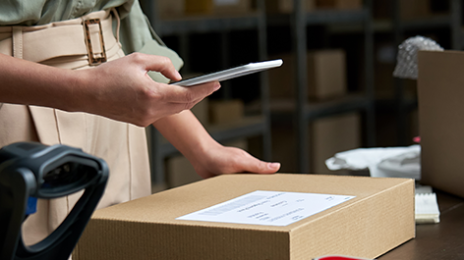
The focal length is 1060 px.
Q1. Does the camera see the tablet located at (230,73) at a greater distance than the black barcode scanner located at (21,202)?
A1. yes

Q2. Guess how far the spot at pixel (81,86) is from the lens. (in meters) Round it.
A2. about 1.34 meters

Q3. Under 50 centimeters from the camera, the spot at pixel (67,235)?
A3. no

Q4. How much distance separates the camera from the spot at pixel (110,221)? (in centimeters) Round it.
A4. about 122 centimeters

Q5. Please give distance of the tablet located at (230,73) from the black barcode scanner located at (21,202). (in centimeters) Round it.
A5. about 43 centimeters

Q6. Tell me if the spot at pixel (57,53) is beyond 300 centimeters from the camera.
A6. no

